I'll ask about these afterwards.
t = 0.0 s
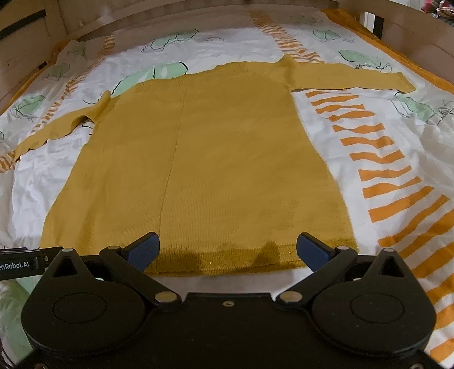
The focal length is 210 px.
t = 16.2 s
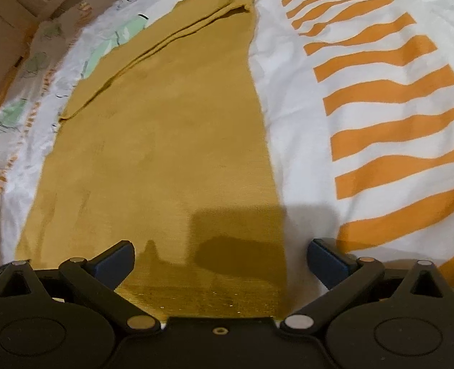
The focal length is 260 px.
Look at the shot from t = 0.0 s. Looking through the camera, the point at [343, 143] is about 23.7cm away.
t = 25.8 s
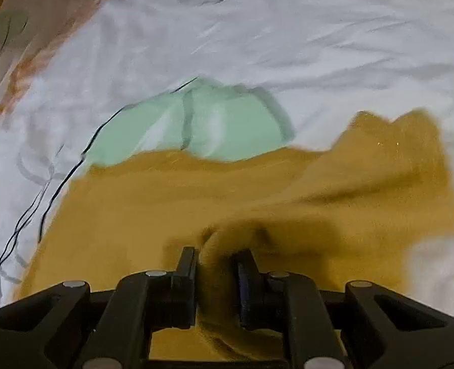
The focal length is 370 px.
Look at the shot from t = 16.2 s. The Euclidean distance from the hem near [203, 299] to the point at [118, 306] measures 8.0cm.
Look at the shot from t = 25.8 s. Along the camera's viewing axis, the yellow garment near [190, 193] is 26.8cm out.
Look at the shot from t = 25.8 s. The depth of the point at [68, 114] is 42.8cm.
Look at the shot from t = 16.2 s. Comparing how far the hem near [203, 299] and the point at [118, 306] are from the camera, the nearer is the point at [118, 306].
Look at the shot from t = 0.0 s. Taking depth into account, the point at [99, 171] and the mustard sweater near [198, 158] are 14.8cm apart.
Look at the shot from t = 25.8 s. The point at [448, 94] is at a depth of 22.8cm.
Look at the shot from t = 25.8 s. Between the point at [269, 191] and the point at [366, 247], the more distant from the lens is the point at [269, 191].
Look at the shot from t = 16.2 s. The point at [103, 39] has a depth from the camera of 55.3cm.
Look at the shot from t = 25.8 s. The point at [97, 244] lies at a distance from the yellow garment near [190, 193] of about 8.0cm.
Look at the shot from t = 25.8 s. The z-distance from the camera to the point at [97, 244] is 26.8cm.
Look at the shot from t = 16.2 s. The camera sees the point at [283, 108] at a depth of 16.4cm.
